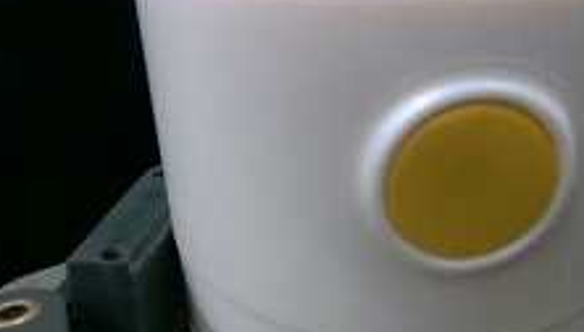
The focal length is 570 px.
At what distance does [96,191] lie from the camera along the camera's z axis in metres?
1.451

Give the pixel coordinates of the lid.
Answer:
(403,127)

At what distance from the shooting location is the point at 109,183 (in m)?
1.461

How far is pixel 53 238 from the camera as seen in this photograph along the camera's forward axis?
1445 millimetres

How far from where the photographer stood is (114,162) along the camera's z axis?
1.448m

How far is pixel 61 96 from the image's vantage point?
52.26 inches

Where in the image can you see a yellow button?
[472, 180]

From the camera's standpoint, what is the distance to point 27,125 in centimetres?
131.5
